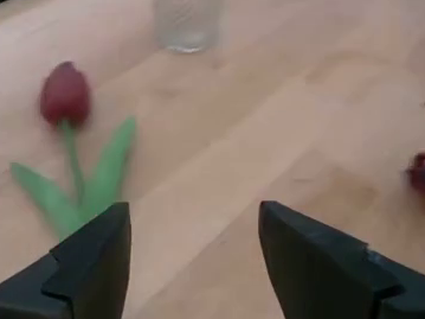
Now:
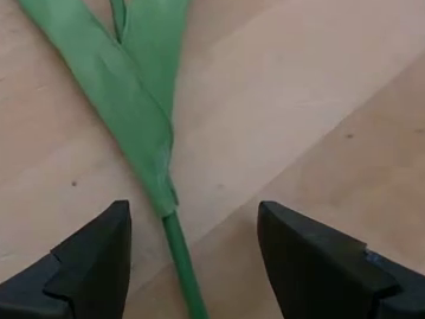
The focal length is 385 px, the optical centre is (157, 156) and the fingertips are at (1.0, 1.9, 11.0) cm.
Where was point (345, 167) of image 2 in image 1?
[220, 262]
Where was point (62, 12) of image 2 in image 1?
[52, 197]
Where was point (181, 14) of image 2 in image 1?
[113, 190]
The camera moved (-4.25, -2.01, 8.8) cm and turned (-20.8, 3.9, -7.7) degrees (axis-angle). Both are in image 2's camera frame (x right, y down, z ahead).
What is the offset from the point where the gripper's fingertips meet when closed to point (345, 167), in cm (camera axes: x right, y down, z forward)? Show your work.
Match in image 1: (220, 262)
Lens distortion: small
With the camera's turn undone = (220, 262) rotated by (20.8, -3.9, 7.7) degrees = (187, 125)
Disparity in x = 187 − 345 = -158 px
Pixels from centre = 187 − 157 = 30 px
Depth = (focal length × move right − pixels from centre × move ahead) / disparity = (385 × (-4.25) − 30 × 8.8) / (-158) = (-1636.25 − 264) / (-158) = -1900.25 / (-158) = 12.0 cm
Right of the camera = (x − centre x) × depth / focal length = (345 − 157) × 12.0 / 385 = 5.9 cm
Down from the camera = (y − centre y) × depth / focal length = (167 − 156) × 12.0 / 385 = 0.3 cm
Offset = (right, down, depth) − fingertips = (5.9, 0.3, 12.0) − (1.0, 1.9, 11.0) = (4.9, -1.6, 1.0) cm
Would the fingertips close on that exact spot? no
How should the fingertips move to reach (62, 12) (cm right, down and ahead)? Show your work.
Match in image 1: (52, 197)
Lens distortion: small
With the camera's turn undone = (52, 197) rotated by (20.8, -3.9, 7.7) degrees = (24, 37)
Disparity in x = 24 − 62 = -38 px
Pixels from centre = 24 − 157 = -133 px
Depth = (focal length × move right − pixels from centre × move ahead) / disparity = (385 × (-4.25) − (-133) × 8.8) / (-38) = (-1636.25 − (-1170.4)) / (-38) = -465.85 / (-38) = 12.3 cm
Right of the camera = (x − centre x) × depth / focal length = (62 − 157) × 12.3 / 385 = -3.0 cm
Down from the camera = (y − centre y) × depth / focal length = (12 − 156) × 12.3 / 385 = -4.6 cm
Offset = (right, down, depth) − fingertips = (-3.0, -4.6, 12.3) − (1.0, 1.9, 11.0) = (-4.0, -6.5, 1.3) cm
Would the fingertips close on that exact spot? no
